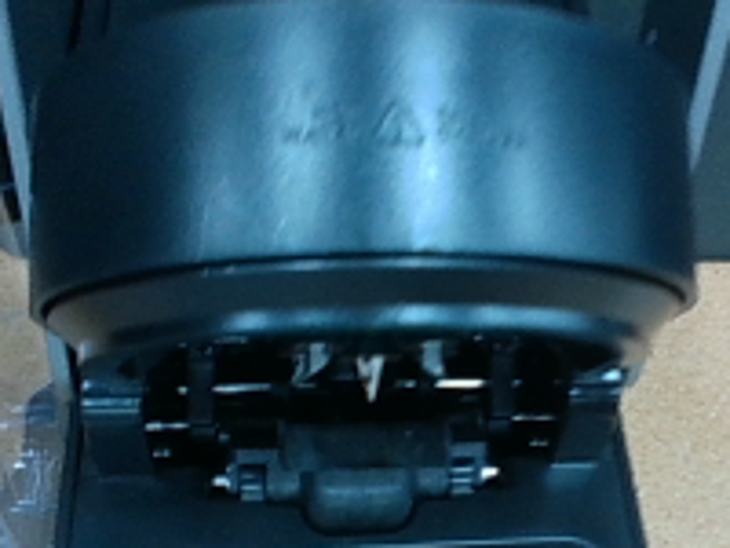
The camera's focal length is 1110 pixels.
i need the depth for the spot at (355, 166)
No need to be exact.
Approximately 137 mm.
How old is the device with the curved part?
Can't tell from the photo
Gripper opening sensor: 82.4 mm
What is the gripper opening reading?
The gripper opening reads 82.4 mm.
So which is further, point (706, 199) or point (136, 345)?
Point (706, 199).
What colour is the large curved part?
Black, with bluish reflections
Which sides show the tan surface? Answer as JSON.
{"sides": ["left", "right"]}
